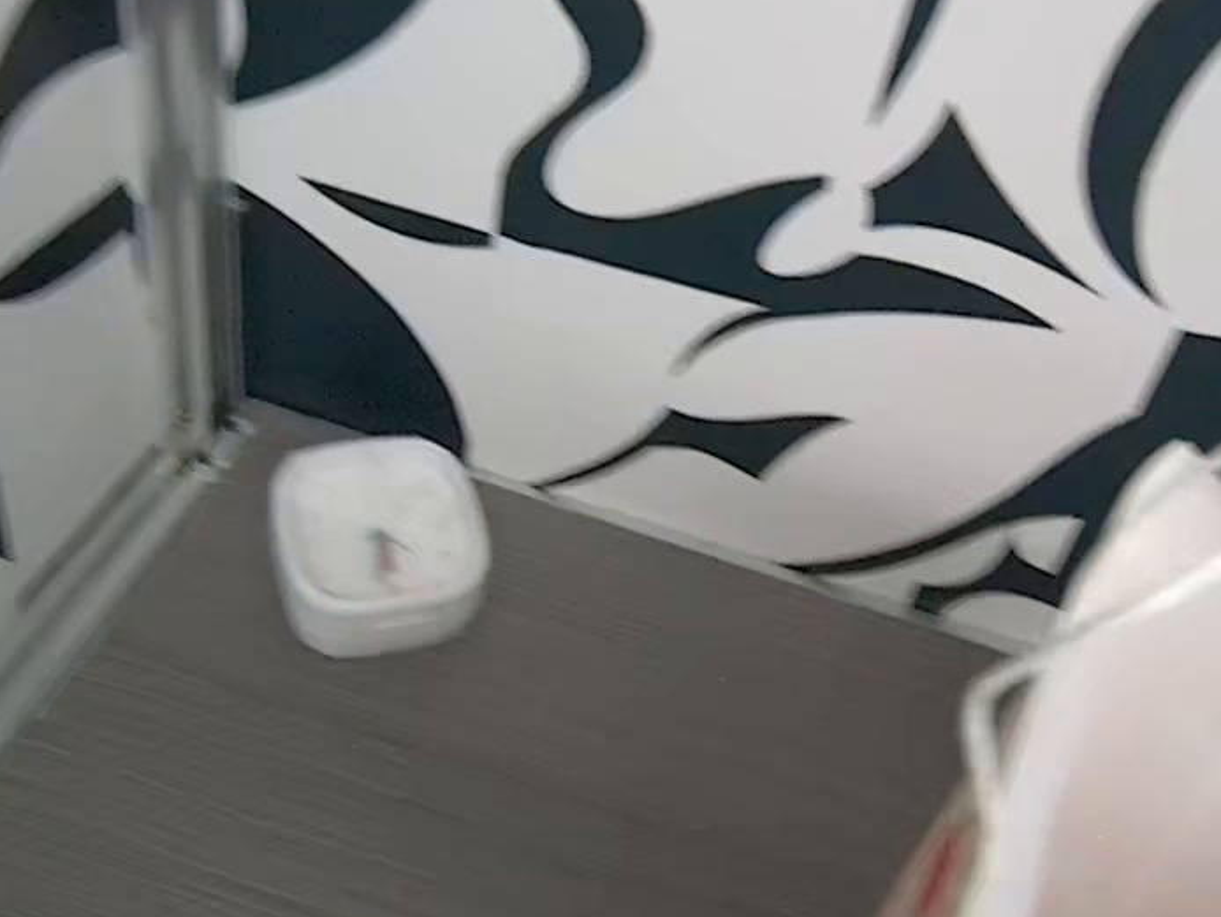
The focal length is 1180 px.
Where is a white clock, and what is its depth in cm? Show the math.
Pixel: (377, 502)
Edge pixels: (368, 438), (392, 650)
Apparent size = sqrt((392 - 368)^2 + (650 - 438)^2) = 213 px
Physical size: about 9.8 cm
Distance from the camera = focal length * physical size / apparent size = 1180 * 9.8 / 213 = 54.3 cm
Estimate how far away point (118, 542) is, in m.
0.598
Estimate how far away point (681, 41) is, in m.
0.525
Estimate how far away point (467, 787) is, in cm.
50.2
